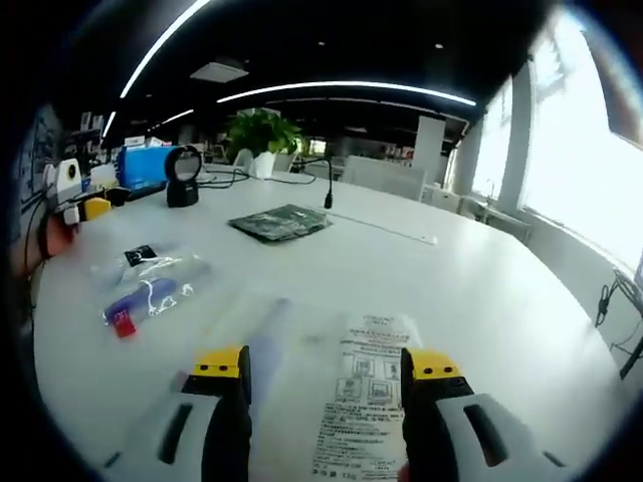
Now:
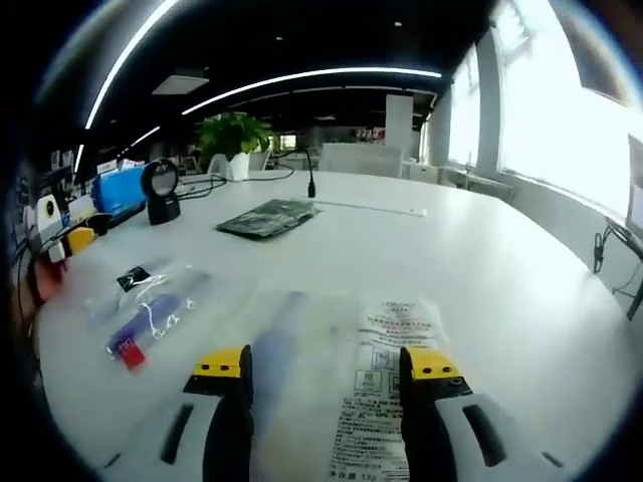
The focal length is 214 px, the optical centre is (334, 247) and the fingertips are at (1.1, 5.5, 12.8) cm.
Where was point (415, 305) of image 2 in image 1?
[394, 320]
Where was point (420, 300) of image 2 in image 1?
[400, 316]
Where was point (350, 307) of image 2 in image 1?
[334, 319]
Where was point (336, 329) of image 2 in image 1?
[318, 342]
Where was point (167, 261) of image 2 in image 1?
[175, 245]
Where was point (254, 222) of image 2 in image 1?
[265, 224]
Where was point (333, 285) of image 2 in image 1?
[326, 299]
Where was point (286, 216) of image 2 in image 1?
[298, 223]
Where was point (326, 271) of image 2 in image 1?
[323, 284]
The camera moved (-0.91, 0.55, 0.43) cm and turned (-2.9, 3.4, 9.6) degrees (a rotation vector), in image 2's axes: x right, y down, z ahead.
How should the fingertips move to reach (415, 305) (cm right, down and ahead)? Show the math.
In image 1: (394, 320)
Lens distortion: too large to triangulate
Estimated depth ~ 16.9 cm
Right of the camera ~ 6.9 cm
Down from the camera ~ 5.0 cm
From the fingertips = (right, down, depth) - fingertips = (6.9, 5.0, 16.9) - (1.1, 5.5, 12.8) = (5.8, -0.5, 4.1) cm
Between the fingers? no
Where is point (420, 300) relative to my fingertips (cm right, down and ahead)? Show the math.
In image 1: (400, 316)
Lens distortion: too large to triangulate
Estimated depth ~ 17.5 cm
Right of the camera ~ 7.6 cm
Down from the camera ~ 4.7 cm
From the fingertips = (right, down, depth) - fingertips = (7.6, 4.7, 17.5) - (1.1, 5.5, 12.8) = (6.5, -0.8, 4.7) cm
Between the fingers? no
